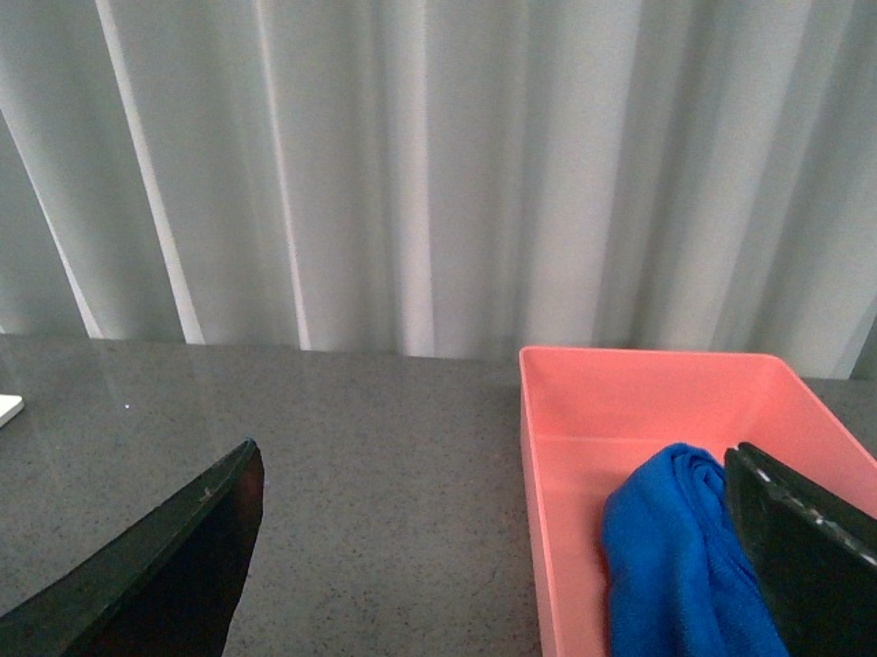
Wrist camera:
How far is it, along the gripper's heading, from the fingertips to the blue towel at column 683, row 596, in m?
0.127 meters.
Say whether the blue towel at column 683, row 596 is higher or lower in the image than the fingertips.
Lower.
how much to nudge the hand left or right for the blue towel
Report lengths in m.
Right by 0.138 meters.
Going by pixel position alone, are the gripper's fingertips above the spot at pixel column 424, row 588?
Yes.
